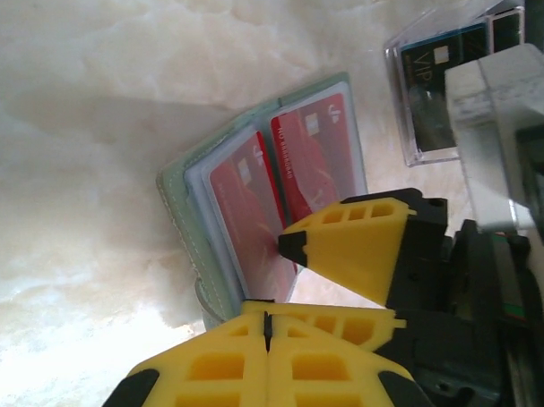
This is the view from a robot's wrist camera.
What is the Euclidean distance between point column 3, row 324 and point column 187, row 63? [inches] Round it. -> Roughly 5 in.
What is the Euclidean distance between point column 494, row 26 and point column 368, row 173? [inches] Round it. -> Roughly 5 in.
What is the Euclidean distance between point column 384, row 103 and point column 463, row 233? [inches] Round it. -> Roughly 6 in.
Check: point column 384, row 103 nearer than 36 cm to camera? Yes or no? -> Yes.
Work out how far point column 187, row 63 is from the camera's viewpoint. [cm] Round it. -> Roughly 15 cm.
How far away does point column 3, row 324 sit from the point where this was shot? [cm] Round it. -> Roughly 12 cm.
